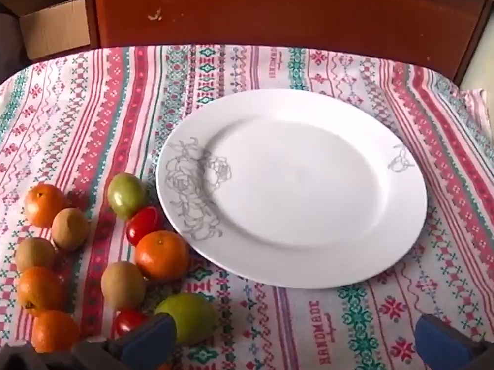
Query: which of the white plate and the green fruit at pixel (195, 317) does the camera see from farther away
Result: the white plate
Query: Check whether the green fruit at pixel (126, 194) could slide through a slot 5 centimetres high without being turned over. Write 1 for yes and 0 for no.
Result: 1
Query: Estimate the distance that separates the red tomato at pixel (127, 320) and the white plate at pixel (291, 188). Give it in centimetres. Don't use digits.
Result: fifteen centimetres
